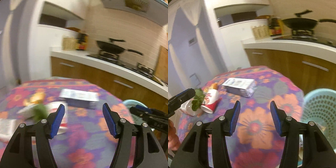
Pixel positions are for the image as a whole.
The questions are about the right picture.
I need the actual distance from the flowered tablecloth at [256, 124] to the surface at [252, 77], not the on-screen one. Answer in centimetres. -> 22.3 cm
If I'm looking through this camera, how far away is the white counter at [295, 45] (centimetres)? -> 31.5 cm
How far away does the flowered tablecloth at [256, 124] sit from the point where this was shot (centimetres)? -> 18.2 cm
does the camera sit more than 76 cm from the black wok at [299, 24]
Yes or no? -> no
